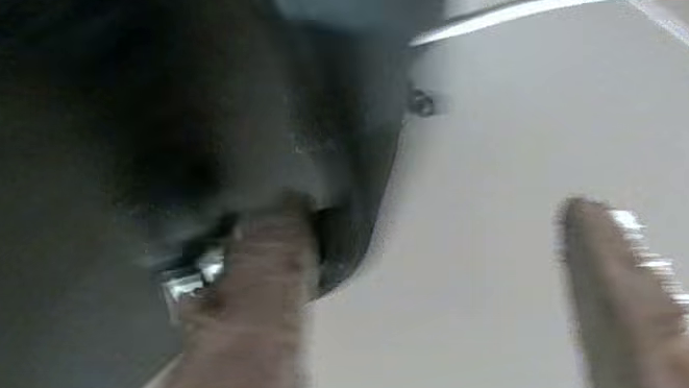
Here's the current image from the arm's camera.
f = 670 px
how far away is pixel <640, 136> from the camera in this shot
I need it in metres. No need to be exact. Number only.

0.46

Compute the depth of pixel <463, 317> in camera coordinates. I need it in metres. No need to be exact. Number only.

0.45

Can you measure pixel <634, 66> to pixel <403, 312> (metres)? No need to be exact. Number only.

0.24

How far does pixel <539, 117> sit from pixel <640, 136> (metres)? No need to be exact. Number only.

0.07

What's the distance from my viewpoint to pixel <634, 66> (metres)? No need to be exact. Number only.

0.47

